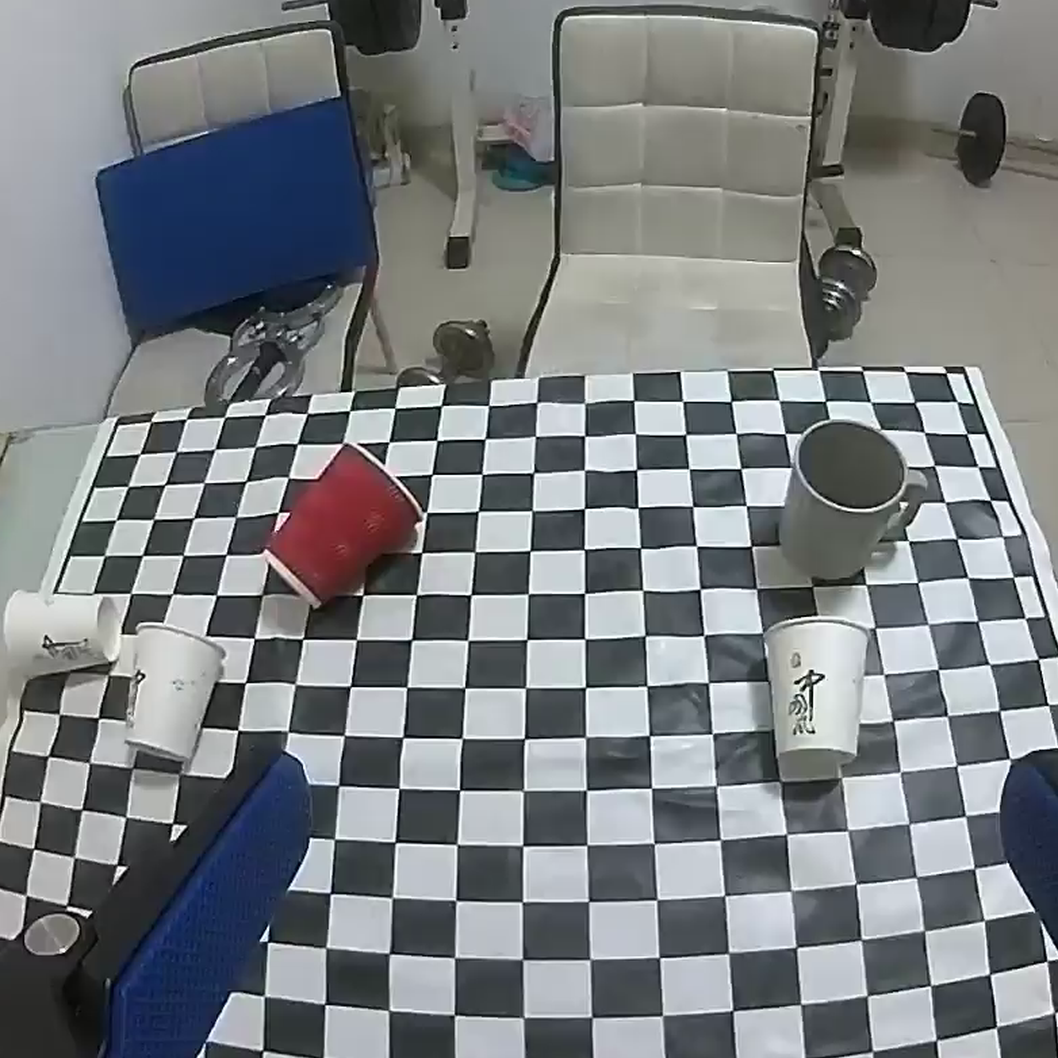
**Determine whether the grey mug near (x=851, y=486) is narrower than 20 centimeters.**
Yes

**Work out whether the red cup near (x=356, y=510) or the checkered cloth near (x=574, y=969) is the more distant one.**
red cup

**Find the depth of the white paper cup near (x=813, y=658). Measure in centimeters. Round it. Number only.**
54

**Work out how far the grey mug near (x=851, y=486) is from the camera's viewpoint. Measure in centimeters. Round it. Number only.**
63

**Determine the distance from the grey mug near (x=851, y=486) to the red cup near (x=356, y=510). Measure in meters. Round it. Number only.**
0.37

